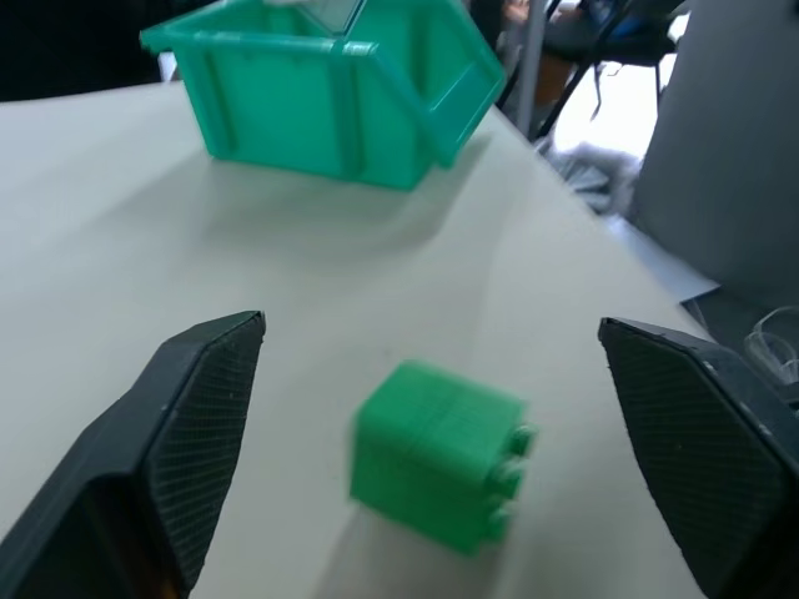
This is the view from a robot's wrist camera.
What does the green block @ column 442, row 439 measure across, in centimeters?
Roughly 4.2 centimeters.
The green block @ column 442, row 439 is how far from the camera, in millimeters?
That's 118 millimeters.
